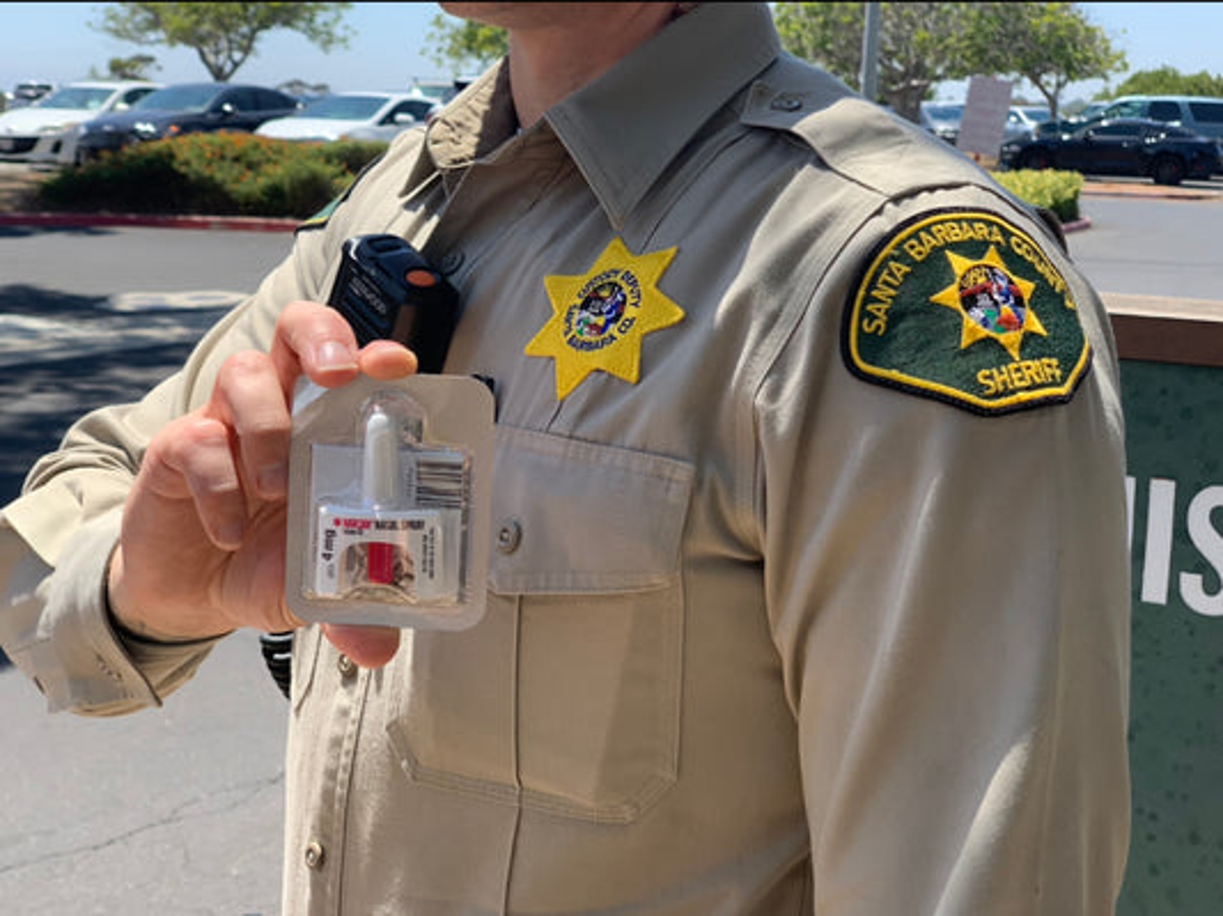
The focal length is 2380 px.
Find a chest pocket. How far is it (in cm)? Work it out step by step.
Location: (558, 639)
Edge pixels: (512, 800), (618, 451)
Apparent size = sqrt((618 - 512)**2 + (800 - 451)**2) = 365 px
True size ~ 16.1 cm
Depth = focal length * true size / apparent size = 2380 * 16.1 / 365 = 105.0 cm
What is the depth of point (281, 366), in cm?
103.8
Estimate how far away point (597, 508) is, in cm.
104.7
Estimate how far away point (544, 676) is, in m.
1.06
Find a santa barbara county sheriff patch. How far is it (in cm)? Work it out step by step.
Location: (967, 317)
Edge pixels: (859, 285), (1088, 352)
Apparent size = sqrt((1088 - 859)**2 + (352 - 285)**2) = 239 px
True size ~ 9.8 cm
Depth = focal length * true size / apparent size = 2380 * 9.8 / 239 = 97.6 cm
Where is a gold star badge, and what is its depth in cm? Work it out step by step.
Location: (604, 315)
Edge pixels: (556, 396), (671, 249)
Apparent size = sqrt((671 - 556)**2 + (396 - 249)**2) = 187 px
True size ~ 8.2 cm
Depth = focal length * true size / apparent size = 2380 * 8.2 / 187 = 104.4 cm
